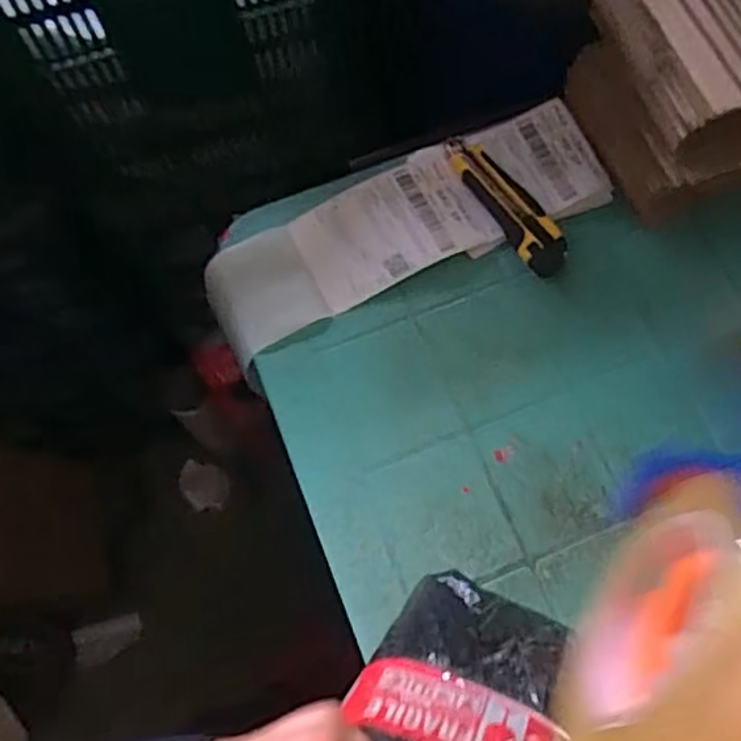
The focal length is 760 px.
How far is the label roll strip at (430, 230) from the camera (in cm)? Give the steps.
Edges: (218, 323), (584, 138)
Actual span ≈ 36.3 cm
Span in the image = √((584 - 218)² + (323 - 138)²) = 410 px
Depth = focal length · actual span / span in the image = 760 · 36.3 / 410 = 67.3 cm
